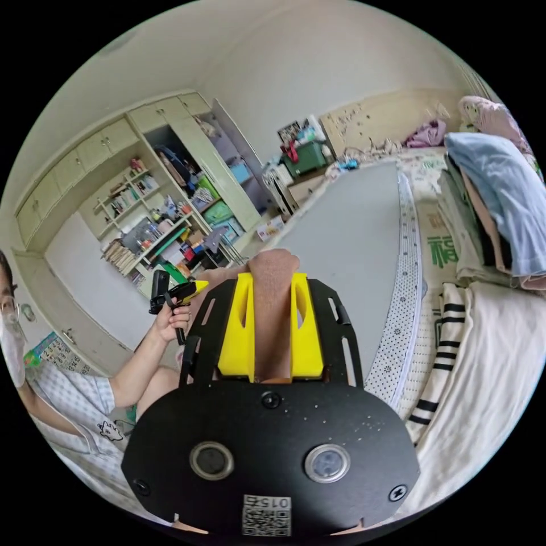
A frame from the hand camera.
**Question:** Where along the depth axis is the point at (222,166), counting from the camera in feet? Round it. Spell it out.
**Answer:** Eight feet

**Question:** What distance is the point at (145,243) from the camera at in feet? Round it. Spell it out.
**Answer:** Six feet

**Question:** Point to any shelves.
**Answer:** (153,228)

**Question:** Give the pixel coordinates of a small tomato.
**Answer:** Not found

